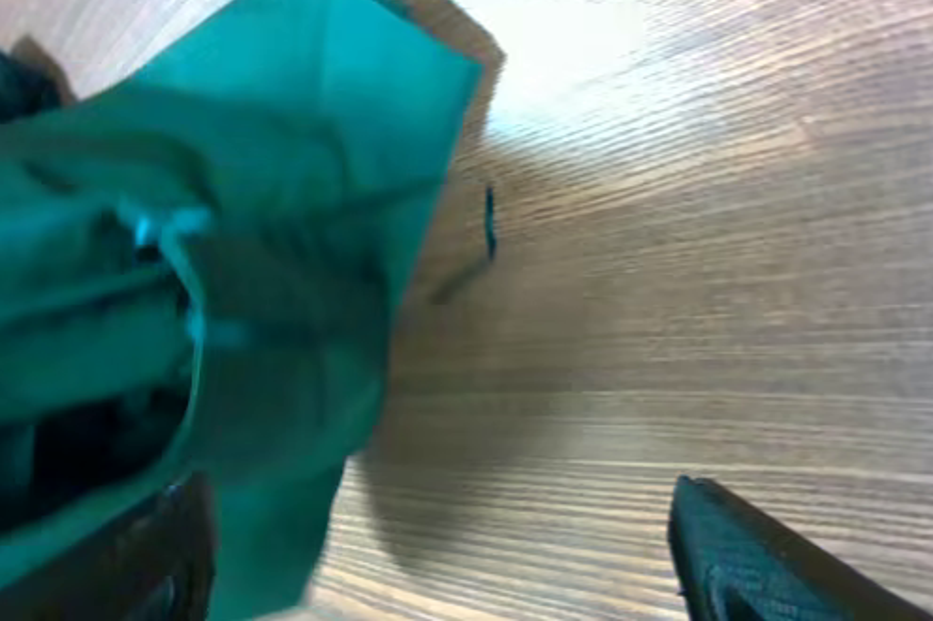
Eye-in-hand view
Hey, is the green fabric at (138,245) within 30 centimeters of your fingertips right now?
Yes
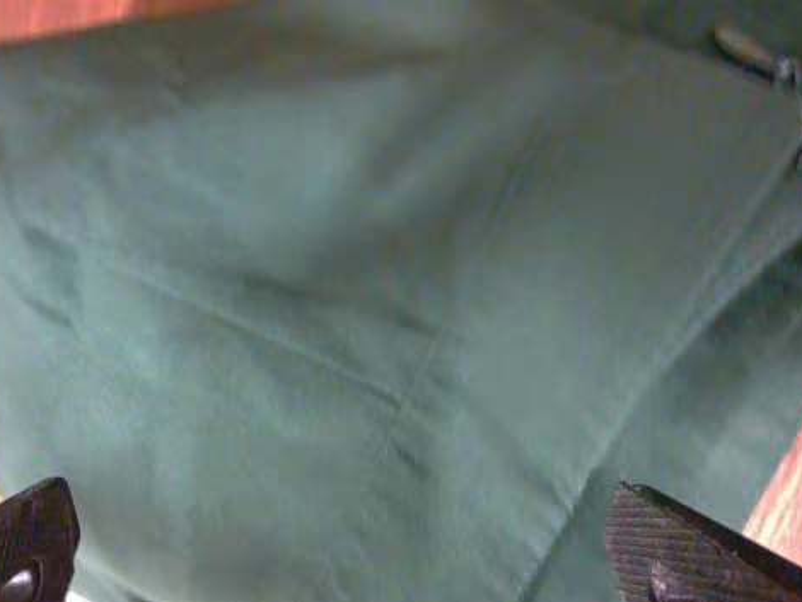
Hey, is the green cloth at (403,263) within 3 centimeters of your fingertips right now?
No
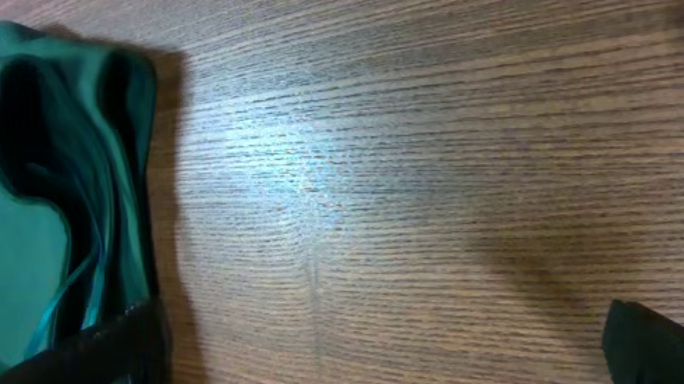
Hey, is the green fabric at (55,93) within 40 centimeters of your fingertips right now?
Yes
